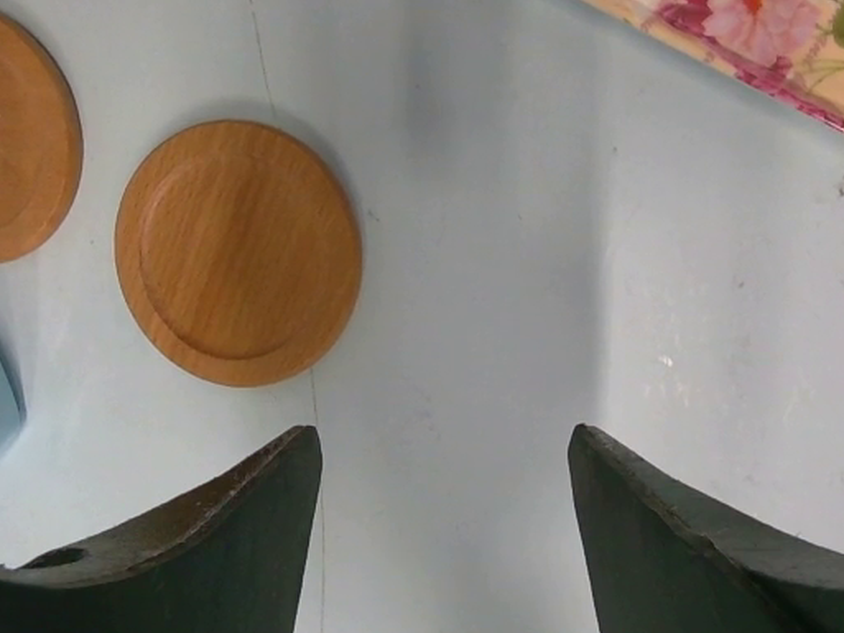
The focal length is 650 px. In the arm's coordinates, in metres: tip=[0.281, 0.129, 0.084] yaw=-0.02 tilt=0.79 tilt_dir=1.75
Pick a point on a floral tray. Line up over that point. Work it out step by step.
Floral tray: at (830, 43)
Spot straight below the gripper: (487, 394)
Offset right in the picture ≈ 0.097 m
Offset up in the picture ≈ 0.102 m
Picture right, in the arm's axes = (cos(yaw), sin(yaw)) = (cos(-0.02), sin(-0.02)) = (1.000, -0.020)
Picture up, in the arm's axes = (-sin(yaw), cos(yaw)) = (0.020, 1.000)
Move = offset right × picture right + offset up × picture up = 0.097 × (1.000, -0.020) + 0.102 × (0.020, 1.000) = (0.099, 0.100) m
Target = tip + move = (0.281, 0.129) + (0.099, 0.100) = (0.380, 0.229) m
Length of the move = √(0.099² + 0.100²) = 0.141 m
Already lined up (within 0.02 m)? 0.141 ≥ 0.02, so no
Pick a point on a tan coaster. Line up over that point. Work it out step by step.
Tan coaster: at (237, 240)
Spot straight below the gripper: (487, 394)
Offset right in the picture ≈ -0.083 m
Offset up in the picture ≈ 0.052 m
Picture right, in the arm's axes = (cos(yaw), sin(yaw)) = (cos(-0.02), sin(-0.02)) = (1.000, -0.020)
Picture up, in the arm's axes = (-sin(yaw), cos(yaw)) = (0.020, 1.000)
Move = offset right × picture right + offset up × picture up = -0.083 × (1.000, -0.020) + 0.052 × (0.020, 1.000) = (-0.082, 0.054) m
Target = tip + move = (0.281, 0.129) + (-0.082, 0.054) = (0.199, 0.183) m
Length of the move = √((-0.082)² + 0.054²) = 0.098 m
Already lined up (within 0.02 m)? 0.098 ≥ 0.02, so no
